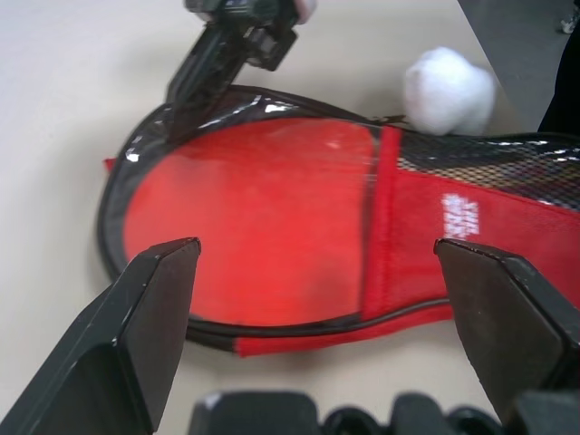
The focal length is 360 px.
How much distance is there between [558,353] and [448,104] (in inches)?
6.88

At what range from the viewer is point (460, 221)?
0.590 feet

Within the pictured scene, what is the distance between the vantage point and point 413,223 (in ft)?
0.60

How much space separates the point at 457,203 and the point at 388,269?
0.05 m

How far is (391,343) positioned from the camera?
16.1cm

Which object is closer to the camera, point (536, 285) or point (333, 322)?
point (536, 285)

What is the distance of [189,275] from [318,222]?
0.354 ft

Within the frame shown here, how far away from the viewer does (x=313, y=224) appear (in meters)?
0.19

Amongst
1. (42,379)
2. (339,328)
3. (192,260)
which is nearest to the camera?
(42,379)

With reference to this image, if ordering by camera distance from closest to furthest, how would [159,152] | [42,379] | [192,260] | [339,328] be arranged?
[42,379]
[192,260]
[339,328]
[159,152]

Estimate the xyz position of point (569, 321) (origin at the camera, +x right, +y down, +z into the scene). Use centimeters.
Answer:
(4.8, 1.8, 6.1)

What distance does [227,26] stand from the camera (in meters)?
0.18

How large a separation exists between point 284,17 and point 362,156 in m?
0.09

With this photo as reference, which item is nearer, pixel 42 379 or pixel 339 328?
pixel 42 379

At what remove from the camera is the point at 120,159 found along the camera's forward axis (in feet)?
0.70

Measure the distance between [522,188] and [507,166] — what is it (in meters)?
0.01

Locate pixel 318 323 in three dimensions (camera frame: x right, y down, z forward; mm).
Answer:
(12, 46, 156)

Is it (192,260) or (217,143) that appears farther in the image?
(217,143)

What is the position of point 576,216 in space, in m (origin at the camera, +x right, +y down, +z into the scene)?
(0.140, -0.001, 0.172)

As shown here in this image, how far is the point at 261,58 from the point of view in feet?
0.68

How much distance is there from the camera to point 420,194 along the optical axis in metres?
0.19

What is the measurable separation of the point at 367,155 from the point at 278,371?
5.09 inches

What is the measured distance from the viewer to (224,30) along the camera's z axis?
0.18m
